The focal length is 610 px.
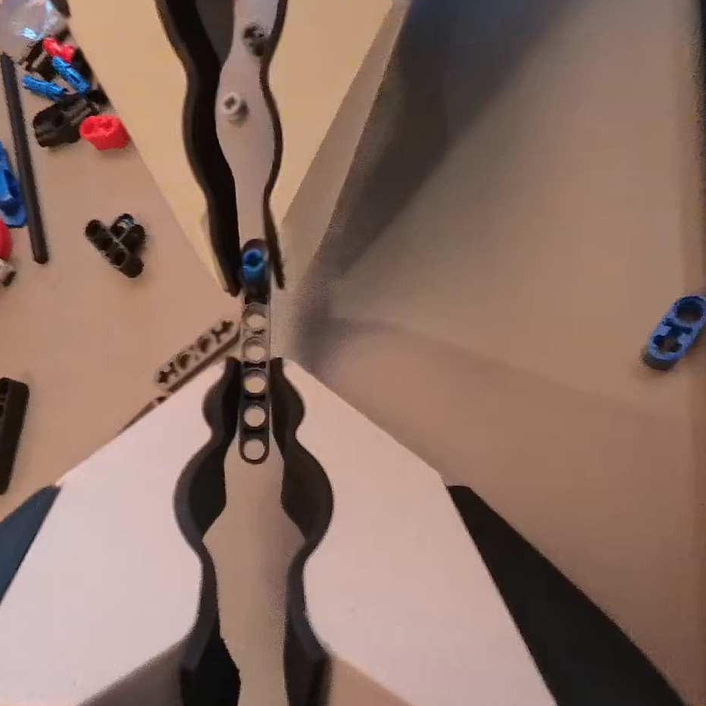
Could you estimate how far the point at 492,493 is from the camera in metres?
0.149

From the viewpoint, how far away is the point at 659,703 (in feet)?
0.217

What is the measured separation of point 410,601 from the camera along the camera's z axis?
75mm

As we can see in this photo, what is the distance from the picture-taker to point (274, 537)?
0.158 m

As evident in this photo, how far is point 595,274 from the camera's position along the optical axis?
0.520ft

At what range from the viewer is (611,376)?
0.494ft

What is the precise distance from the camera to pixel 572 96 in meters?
0.174

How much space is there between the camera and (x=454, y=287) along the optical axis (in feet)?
0.547
